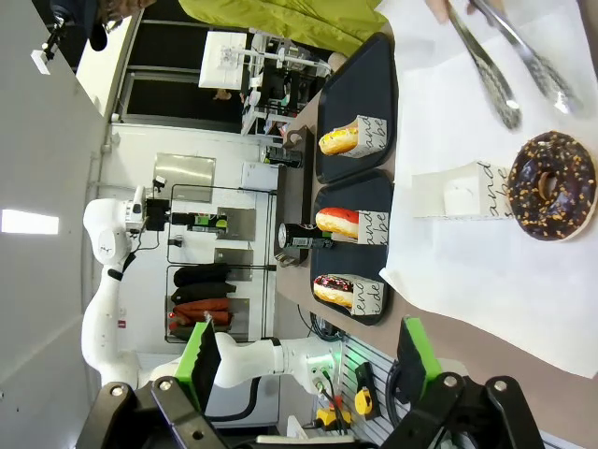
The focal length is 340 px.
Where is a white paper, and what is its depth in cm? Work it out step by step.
Pixel: (372, 233)
Edges: (372, 244), (374, 211)
Size in pixels = √((374 − 372)² + (244 − 211)²) = 33 px
True size ≈ 4.8 cm
Distance from the camera = focal length × true size ÷ size in pixels = 340 × 4.8 ÷ 33 = 49.5 cm
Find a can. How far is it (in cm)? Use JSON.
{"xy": [295, 238], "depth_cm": 64.6}
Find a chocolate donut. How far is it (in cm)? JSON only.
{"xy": [553, 158], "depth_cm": 19.8}
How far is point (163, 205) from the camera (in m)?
0.849
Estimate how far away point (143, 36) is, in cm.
291.1
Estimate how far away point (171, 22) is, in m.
2.962
